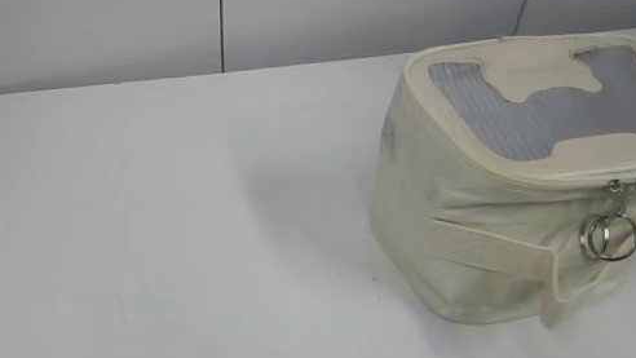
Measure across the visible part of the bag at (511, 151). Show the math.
Real size ≈ 20.1 cm
Edge pixels: (511, 38), (511, 319)
Size in the image = 319 - 38 = 281 px
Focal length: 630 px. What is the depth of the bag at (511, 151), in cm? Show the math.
Depth = focal length × real size / size in the image = 630 × 20.1 / 281 = 45.1 cm
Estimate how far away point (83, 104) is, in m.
0.678
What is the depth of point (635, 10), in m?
0.840
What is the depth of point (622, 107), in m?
0.404
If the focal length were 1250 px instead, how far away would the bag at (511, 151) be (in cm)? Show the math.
Depth = focal length × real size / size in the image = 1250 × 20.1 / 281 = 89.4 cm
